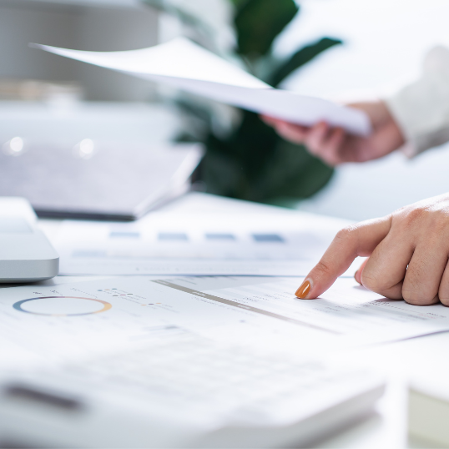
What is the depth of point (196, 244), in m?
0.753
